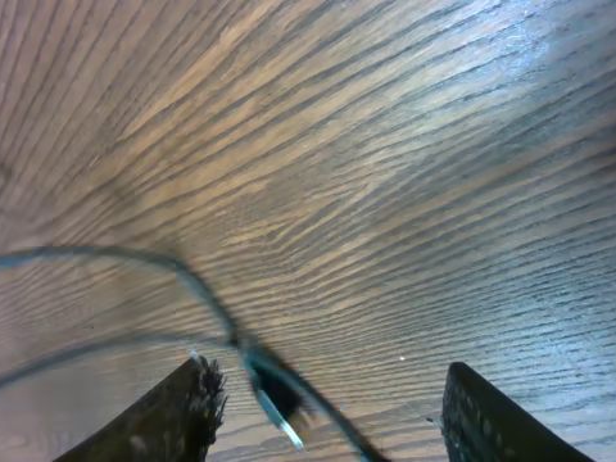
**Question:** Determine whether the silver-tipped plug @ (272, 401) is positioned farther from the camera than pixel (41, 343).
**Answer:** no

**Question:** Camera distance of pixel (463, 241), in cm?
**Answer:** Roughly 13.6 cm from the viewpoint.

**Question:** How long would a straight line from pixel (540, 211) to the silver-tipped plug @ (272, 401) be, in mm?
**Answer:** It comes to 169 mm.

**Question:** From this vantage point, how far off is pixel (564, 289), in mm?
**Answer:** 124 mm.

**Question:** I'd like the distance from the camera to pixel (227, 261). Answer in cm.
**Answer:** Looks like 20.1 cm.

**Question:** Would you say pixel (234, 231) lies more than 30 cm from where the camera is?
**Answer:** no

